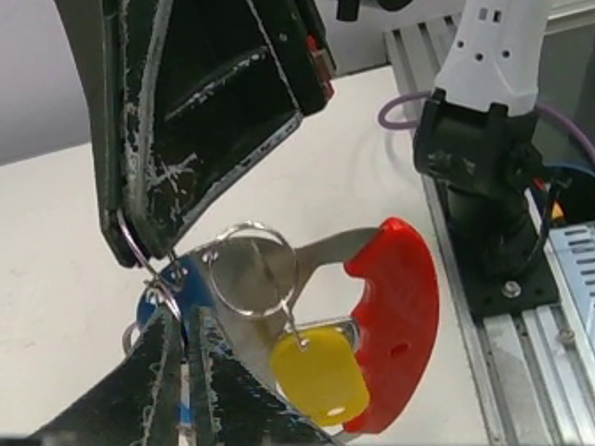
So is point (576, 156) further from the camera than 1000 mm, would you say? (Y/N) N
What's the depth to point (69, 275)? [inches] That's 28.7 in.
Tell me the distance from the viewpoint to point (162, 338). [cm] That's 12.0 cm.
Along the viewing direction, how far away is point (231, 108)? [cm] About 19.8 cm.
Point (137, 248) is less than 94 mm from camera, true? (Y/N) N
